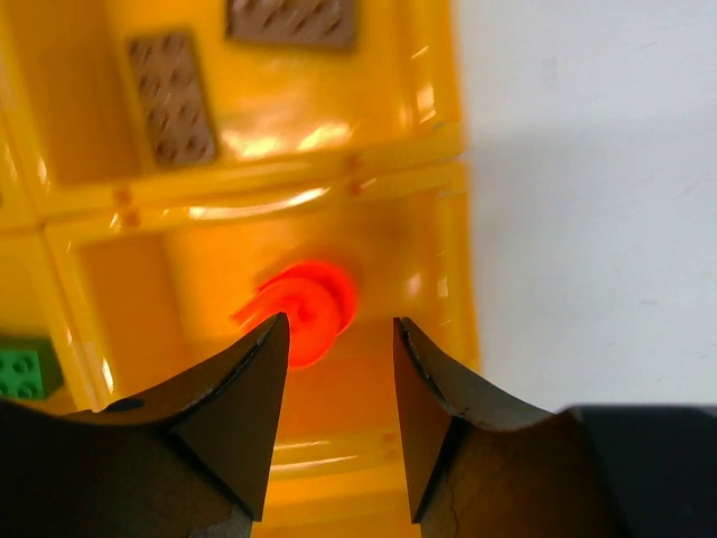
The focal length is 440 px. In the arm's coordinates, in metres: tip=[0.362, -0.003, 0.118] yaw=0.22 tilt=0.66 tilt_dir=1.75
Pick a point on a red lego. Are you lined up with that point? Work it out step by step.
Red lego: pixel (305, 315)
Spot straight below the gripper: (342, 268)
Error right in the picture ≈ -0.020 m
Error up in the picture ≈ -0.023 m
Picture right, in the arm's axes = (cos(yaw), sin(yaw)) = (cos(0.22), sin(0.22)) = (0.976, 0.218)
Picture up, in the arm's axes = (-sin(yaw), cos(yaw)) = (-0.218, 0.976)
Move = error right × picture right + error up × picture up = -0.020 × (0.976, 0.218) + (-0.023) × (-0.218, 0.976) = (-0.015, -0.027) m
Target = tip + move = (0.362, -0.003) + (-0.015, -0.027) = (0.347, -0.030) m
Length of the move = √((-0.015)² + (-0.027)²) = 0.031 m
Lined up (within 0.02 m)? 0.031 ≥ 0.02, so no
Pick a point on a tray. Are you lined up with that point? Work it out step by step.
Tray: pixel (448, 181)
Spot straight below the gripper: (342, 268)
Error right in the picture ≈ 0.049 m
Error up in the picture ≈ 0.048 m
Picture right, in the arm's axes = (cos(yaw), sin(yaw)) = (cos(0.22), sin(0.22)) = (0.976, 0.218)
Picture up, in the arm's axes = (-sin(yaw), cos(yaw)) = (-0.218, 0.976)
Move = error right × picture right + error up × picture up = 0.049 × (0.976, 0.218) + 0.048 × (-0.218, 0.976) = (0.037, 0.058) m
Target = tip + move = (0.362, -0.003) + (0.037, 0.058) = (0.399, 0.055) m
Length of the move = √(0.037² + 0.058²) = 0.069 m
Lined up (within 0.02 m)? 0.069 ≥ 0.02, so no
